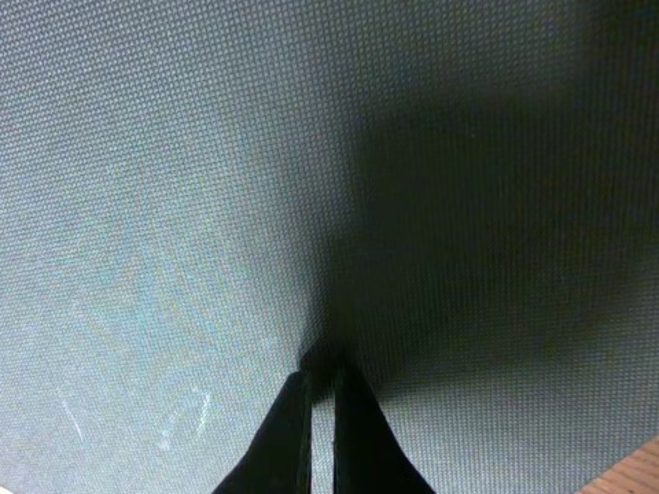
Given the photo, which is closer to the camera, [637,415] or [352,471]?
[352,471]

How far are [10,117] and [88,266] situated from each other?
0.031m

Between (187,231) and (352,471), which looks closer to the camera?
(352,471)

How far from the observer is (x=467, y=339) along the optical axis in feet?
0.287

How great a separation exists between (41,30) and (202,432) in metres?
0.088

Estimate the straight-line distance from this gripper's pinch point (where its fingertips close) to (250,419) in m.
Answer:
0.015

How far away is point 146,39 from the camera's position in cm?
7.0

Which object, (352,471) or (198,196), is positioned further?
(198,196)

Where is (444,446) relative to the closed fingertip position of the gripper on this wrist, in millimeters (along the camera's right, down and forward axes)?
(30, 9, 3)

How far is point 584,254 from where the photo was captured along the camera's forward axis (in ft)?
0.260

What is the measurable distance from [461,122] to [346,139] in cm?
1.8

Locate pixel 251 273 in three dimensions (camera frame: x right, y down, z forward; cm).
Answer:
(-1.5, 0.5, 8.5)

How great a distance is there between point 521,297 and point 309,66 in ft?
0.181

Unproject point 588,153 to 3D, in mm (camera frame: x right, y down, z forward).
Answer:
(41, -15, 73)

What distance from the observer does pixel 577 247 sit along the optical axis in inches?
3.11

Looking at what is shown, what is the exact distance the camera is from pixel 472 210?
7.8 cm

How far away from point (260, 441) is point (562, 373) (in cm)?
6.1

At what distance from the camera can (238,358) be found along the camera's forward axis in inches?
3.70

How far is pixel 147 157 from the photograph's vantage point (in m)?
0.077

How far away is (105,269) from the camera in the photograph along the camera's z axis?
0.287 ft

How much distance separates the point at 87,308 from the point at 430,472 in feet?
0.274

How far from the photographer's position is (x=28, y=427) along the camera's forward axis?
10.8cm

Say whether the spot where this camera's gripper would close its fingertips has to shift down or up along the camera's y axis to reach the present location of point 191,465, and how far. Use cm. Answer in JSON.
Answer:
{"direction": "down", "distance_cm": 2.0}

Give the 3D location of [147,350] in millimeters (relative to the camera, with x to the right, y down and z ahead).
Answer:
(-40, 23, 95)

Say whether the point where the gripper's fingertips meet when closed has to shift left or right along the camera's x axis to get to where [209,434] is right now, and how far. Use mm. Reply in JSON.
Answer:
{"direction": "left", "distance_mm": 23}
